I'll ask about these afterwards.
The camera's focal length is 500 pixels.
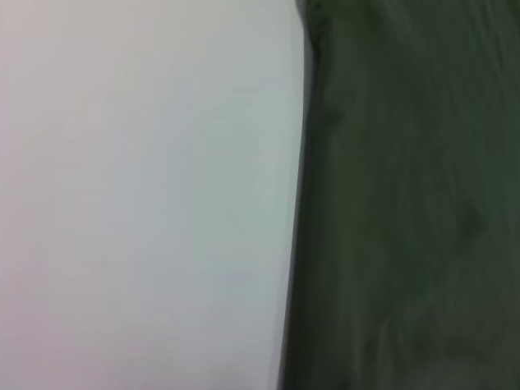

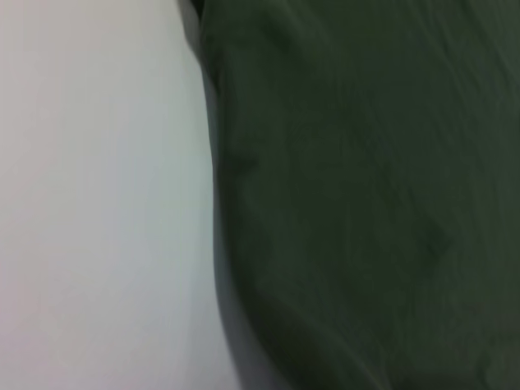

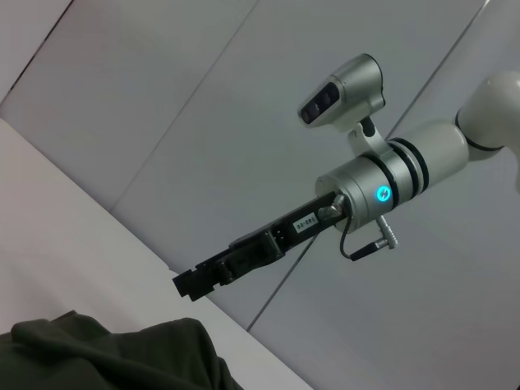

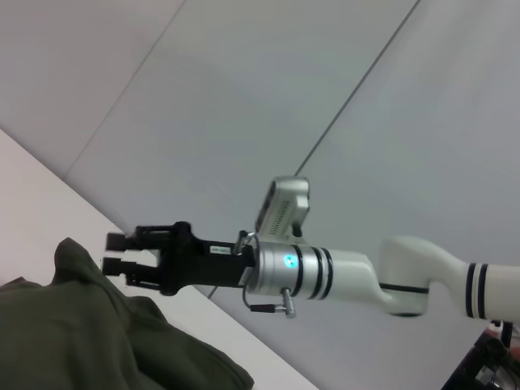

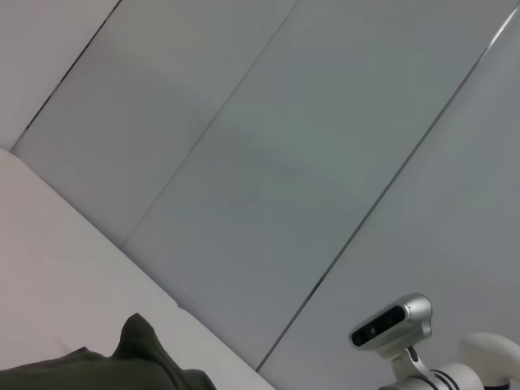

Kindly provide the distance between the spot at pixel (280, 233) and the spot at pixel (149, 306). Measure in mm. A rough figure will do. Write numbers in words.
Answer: Two hundred seventy-two millimetres
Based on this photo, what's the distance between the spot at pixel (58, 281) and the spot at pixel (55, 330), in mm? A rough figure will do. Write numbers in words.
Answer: One hundred forty-one millimetres
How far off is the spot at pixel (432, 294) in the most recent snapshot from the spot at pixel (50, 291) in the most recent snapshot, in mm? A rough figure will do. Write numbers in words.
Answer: Five hundred eighty-seven millimetres
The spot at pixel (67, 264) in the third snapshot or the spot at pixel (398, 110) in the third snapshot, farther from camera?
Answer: The spot at pixel (398, 110) in the third snapshot
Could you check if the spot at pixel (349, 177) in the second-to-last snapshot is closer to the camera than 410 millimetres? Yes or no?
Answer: No
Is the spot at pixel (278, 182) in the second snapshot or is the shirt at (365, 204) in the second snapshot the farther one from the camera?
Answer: The shirt at (365, 204) in the second snapshot
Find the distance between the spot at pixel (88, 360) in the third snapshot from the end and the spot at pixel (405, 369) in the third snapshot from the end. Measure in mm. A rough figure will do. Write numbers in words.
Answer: Six hundred five millimetres
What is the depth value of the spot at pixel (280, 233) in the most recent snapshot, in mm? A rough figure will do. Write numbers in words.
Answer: Nine hundred thirty-two millimetres
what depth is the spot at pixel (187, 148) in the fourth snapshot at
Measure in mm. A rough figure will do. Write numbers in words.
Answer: Nine hundred thirty-one millimetres
